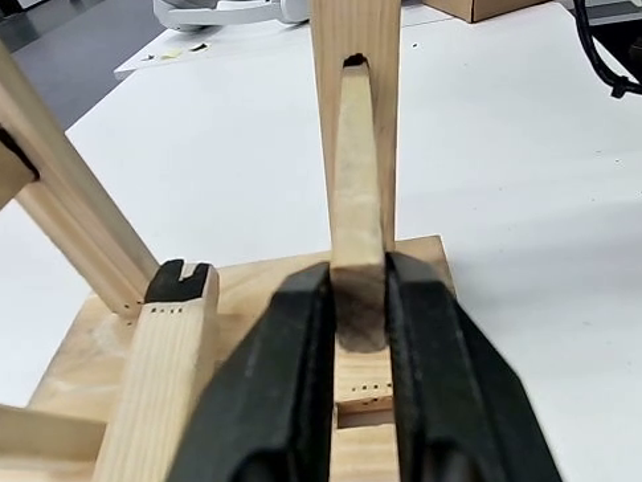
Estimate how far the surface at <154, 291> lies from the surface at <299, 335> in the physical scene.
Roughly 17.1 centimeters in a straight line.

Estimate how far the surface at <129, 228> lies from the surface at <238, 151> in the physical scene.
Roughly 24.1 centimeters in a straight line.

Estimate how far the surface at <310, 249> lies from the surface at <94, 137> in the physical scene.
Roughly 40.1 centimeters in a straight line.

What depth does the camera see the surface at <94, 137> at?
The camera is 54.9 centimeters from the surface at <94, 137>.

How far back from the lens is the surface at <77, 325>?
Looks like 25.4 centimeters.

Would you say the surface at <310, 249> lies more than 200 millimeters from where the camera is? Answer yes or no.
Yes.

